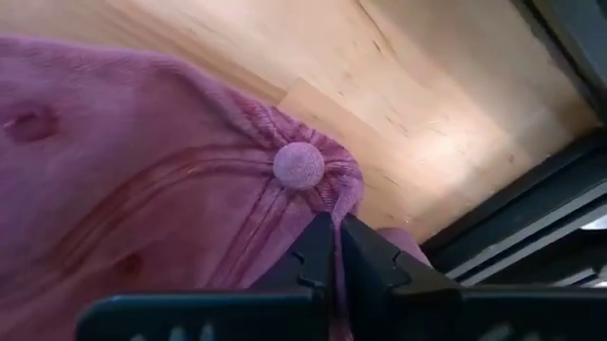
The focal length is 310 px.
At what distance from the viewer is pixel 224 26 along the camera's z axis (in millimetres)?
97

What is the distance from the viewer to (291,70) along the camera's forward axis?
0.107m

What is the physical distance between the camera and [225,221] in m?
0.126

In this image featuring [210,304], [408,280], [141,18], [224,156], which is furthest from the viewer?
[224,156]

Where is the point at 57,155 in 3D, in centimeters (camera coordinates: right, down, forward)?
(-9.0, -0.6, 10.9)

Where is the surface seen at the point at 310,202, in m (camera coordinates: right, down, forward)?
(0.001, 0.012, 0.126)

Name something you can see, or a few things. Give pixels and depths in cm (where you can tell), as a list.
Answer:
- top button (299, 163): 11.9 cm
- table (398, 104)

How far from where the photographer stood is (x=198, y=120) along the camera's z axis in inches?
4.54

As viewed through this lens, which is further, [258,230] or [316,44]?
[258,230]

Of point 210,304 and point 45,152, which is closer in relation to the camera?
point 210,304

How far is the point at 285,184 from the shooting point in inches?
4.78

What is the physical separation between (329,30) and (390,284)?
0.080 metres

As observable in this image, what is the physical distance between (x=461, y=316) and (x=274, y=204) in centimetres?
9.4

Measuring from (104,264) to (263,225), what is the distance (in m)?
0.067

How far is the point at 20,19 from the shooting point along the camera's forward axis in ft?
0.302

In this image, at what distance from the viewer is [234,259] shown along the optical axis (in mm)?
128

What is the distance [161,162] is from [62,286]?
66 millimetres

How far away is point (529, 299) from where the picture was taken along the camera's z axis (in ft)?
0.113
